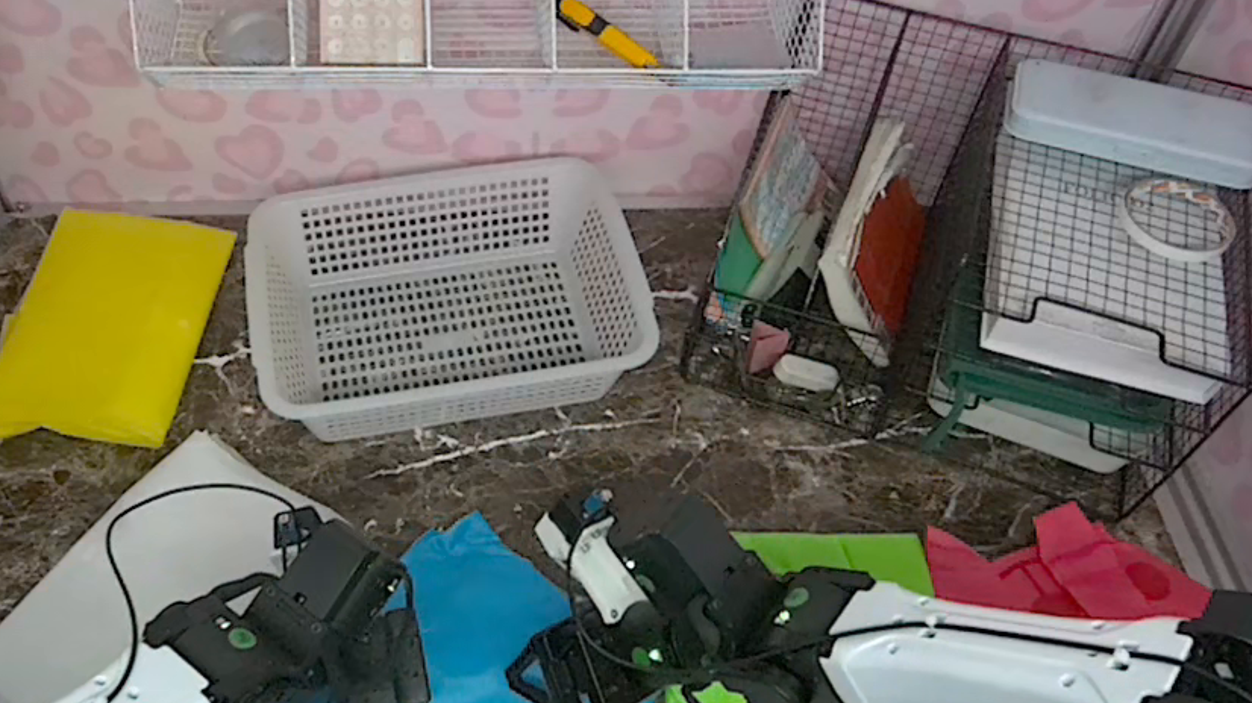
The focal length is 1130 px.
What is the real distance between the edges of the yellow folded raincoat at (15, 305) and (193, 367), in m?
0.205
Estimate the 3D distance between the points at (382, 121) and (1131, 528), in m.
0.796
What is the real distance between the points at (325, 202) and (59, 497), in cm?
36.5
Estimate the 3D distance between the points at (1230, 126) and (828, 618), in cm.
65.7
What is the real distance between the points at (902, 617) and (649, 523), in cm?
16.0
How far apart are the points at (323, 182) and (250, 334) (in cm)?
29.2
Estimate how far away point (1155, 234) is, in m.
0.919
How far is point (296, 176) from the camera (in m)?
1.247
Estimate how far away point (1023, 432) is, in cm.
98.8
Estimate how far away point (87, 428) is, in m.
1.034
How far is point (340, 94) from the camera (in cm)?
117.0
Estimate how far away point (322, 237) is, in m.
1.127
